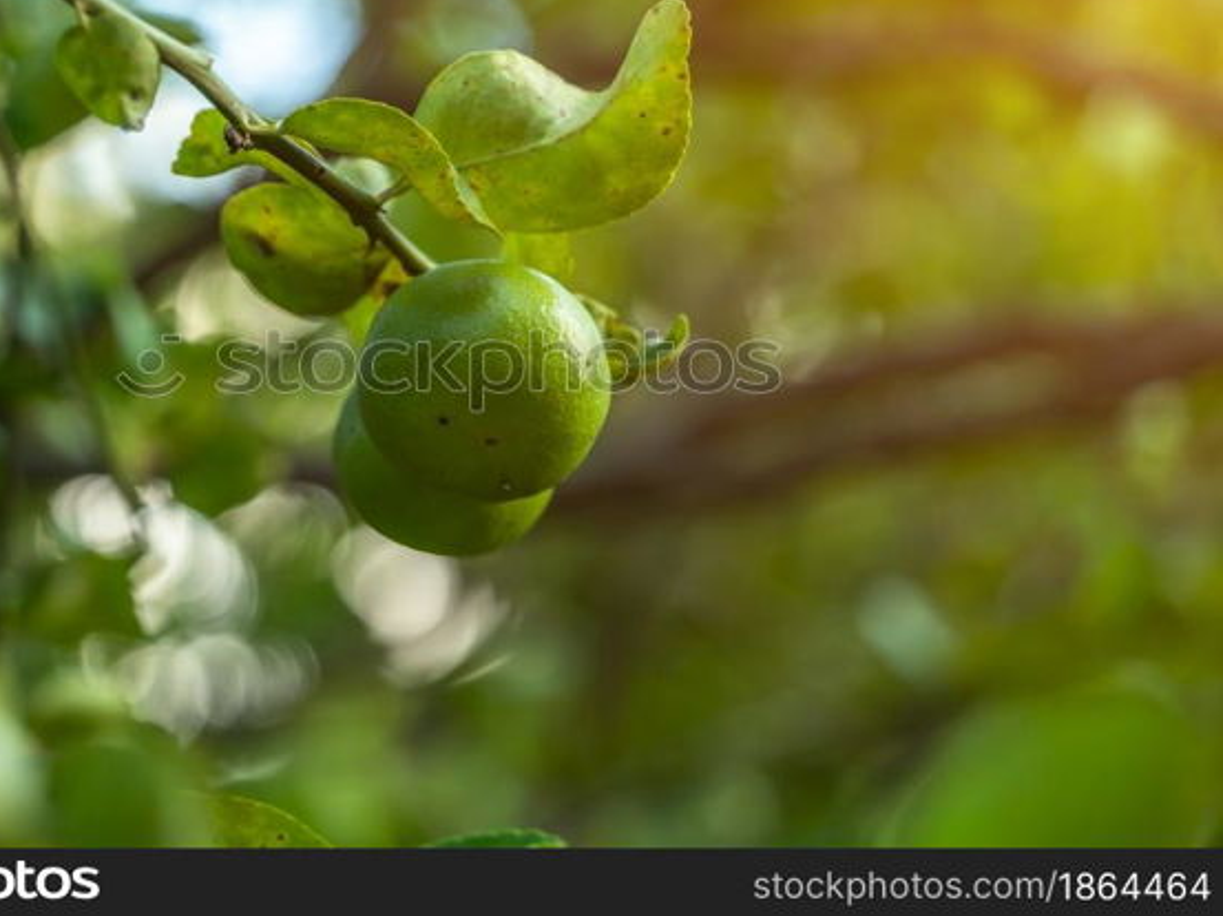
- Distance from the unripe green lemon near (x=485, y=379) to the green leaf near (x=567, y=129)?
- distance from the green leaf near (x=567, y=129) to the unripe green lemon near (x=485, y=379) is roughly 52 millimeters
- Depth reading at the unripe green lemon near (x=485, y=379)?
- In this image, the depth of the unripe green lemon near (x=485, y=379) is roughly 425 millimeters.
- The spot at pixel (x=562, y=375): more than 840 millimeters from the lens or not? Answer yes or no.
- no
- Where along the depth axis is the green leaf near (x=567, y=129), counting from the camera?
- Along the camera's viewing axis, the green leaf near (x=567, y=129) is 446 millimeters out.
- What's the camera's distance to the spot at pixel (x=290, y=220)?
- The distance from the camera to the spot at pixel (x=290, y=220) is 464 millimeters.
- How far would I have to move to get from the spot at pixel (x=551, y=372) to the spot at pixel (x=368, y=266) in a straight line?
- As the crow flies, the spot at pixel (x=551, y=372) to the spot at pixel (x=368, y=266) is 58 millimeters.
